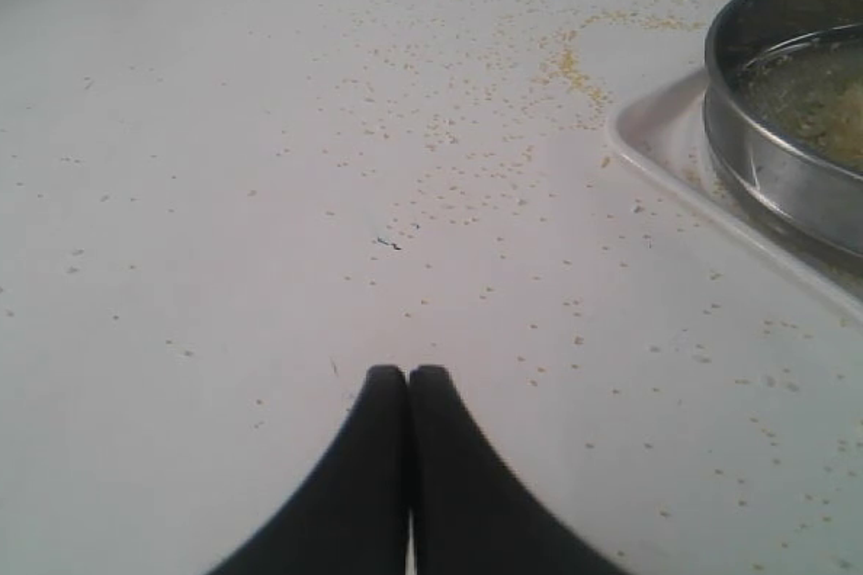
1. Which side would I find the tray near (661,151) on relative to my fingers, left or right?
Right.
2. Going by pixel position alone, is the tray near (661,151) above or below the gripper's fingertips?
Above.
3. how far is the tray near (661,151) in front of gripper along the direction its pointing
23.6 cm.
